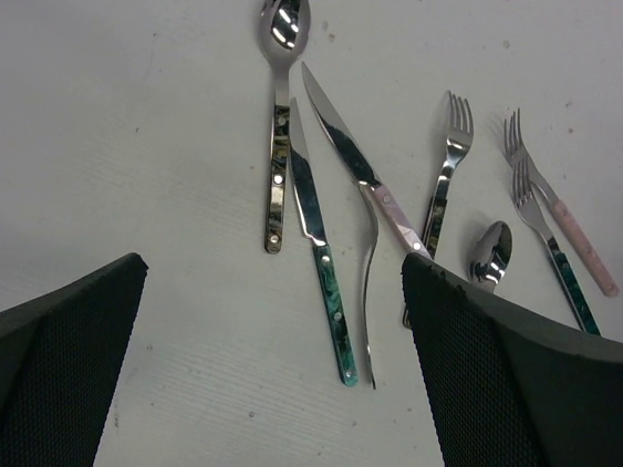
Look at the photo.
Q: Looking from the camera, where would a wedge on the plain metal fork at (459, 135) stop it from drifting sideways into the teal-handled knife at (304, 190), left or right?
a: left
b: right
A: a
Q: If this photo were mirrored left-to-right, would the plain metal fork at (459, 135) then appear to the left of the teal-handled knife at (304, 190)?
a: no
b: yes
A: b
